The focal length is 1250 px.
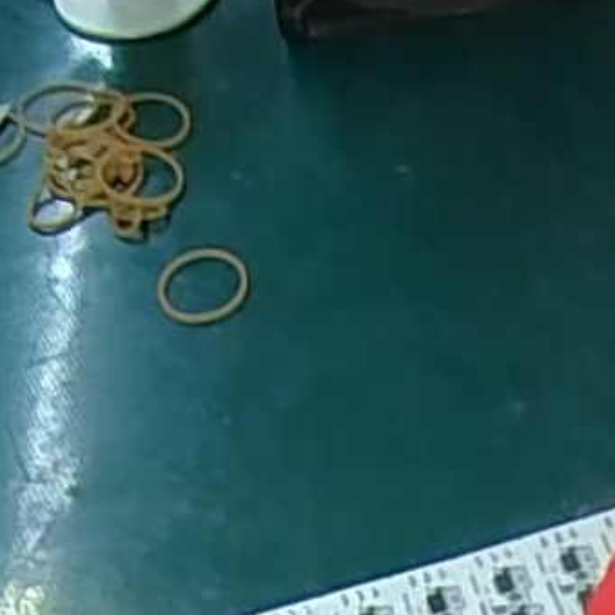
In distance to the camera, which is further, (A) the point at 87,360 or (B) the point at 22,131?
(B) the point at 22,131

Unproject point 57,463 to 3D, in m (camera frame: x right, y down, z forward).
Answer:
(-0.071, 0.044, 0.355)

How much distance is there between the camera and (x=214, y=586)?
32.6cm

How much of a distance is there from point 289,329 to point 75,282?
73 millimetres

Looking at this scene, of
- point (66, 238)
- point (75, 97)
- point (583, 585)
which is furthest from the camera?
point (75, 97)

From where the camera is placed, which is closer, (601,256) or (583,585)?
(583,585)

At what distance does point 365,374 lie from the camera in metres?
0.37

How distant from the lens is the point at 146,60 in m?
0.47

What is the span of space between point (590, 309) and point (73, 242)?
169mm

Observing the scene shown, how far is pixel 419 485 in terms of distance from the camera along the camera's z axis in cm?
34.2

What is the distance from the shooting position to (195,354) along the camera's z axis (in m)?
0.38

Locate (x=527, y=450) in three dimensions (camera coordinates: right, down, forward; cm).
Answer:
(6.1, 4.0, 34.6)

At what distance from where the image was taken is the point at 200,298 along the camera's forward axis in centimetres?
39.6

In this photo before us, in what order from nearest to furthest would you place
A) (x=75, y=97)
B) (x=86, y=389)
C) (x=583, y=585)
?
(x=583, y=585)
(x=86, y=389)
(x=75, y=97)

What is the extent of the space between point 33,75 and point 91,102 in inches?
1.27

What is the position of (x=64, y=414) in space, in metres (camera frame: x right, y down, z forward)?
(-0.070, 0.031, 0.364)

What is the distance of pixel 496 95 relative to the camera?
1.503 feet

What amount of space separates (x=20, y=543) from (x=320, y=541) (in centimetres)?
8.1

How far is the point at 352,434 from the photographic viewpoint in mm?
355

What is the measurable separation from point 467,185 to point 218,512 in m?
0.15

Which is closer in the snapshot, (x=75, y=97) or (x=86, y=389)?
(x=86, y=389)

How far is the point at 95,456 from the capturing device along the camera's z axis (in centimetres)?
35.7

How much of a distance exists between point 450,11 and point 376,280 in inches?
5.18
